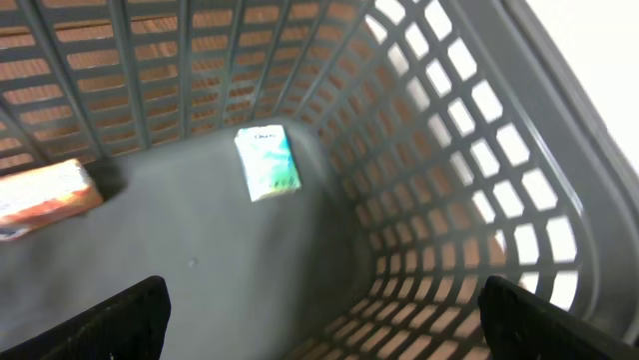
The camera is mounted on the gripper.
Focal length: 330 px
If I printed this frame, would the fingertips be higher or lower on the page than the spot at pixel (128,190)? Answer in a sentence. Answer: The fingertips are lower in the frame.
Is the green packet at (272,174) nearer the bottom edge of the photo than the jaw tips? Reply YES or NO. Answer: NO.
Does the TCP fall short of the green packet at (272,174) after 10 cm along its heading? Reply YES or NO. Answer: YES.
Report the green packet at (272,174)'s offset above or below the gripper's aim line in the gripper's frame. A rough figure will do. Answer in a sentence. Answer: The gripper's vertical error to the green packet at (272,174), expressed in its own frame, is 7 cm down.
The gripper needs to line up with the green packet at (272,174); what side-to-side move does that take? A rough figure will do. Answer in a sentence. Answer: Taken left-right from the claw, the green packet at (272,174) is located 5 cm to the left.
